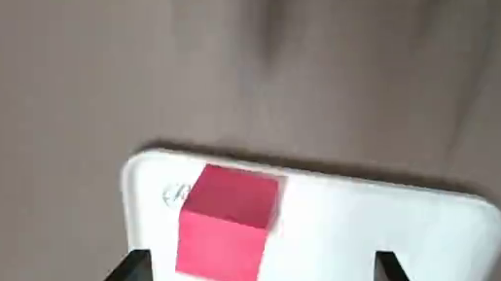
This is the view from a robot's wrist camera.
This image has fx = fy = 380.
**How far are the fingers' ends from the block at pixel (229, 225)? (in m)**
0.115 meters

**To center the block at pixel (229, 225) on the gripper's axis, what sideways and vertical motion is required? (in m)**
left: 0.033 meters, then down: 0.027 meters

